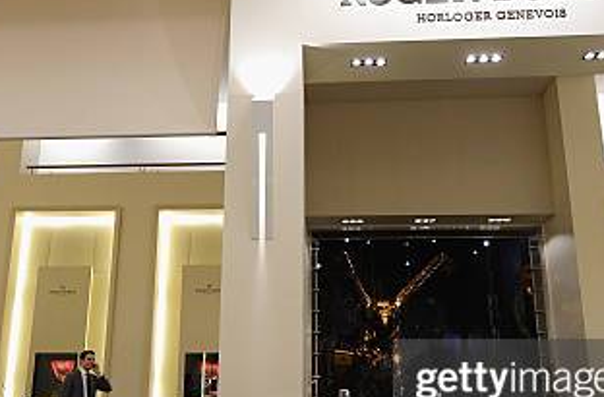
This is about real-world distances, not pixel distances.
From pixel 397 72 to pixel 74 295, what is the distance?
5.07m

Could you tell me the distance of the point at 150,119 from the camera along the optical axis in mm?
5776

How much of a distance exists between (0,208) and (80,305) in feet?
5.97

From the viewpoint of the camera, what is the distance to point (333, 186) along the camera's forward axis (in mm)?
8329

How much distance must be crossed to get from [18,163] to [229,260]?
500 centimetres

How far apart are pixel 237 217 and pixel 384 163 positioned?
385 cm

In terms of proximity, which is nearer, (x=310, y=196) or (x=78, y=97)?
(x=78, y=97)

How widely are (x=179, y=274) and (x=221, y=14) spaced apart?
3.53 metres

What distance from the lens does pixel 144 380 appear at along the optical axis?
7381mm

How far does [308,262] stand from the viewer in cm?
831

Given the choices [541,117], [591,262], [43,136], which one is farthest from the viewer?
[541,117]

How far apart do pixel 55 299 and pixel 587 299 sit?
268 inches

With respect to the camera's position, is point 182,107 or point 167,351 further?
point 167,351

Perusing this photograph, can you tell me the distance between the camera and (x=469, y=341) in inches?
317

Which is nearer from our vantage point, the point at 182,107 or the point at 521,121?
the point at 182,107

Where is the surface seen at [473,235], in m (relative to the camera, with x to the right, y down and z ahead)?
(2.46, 0.55, 8.60)

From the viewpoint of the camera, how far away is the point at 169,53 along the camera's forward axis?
608 centimetres

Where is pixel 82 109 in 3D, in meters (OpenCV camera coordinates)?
(-2.14, -0.85, 5.84)

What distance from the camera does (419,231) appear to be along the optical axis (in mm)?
8595

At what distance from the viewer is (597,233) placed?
739 cm

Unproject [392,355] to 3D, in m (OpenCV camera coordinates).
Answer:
(1.25, 2.20, 8.10)

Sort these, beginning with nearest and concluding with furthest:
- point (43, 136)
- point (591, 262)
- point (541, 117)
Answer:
1. point (43, 136)
2. point (591, 262)
3. point (541, 117)

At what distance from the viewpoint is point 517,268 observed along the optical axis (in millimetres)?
8478
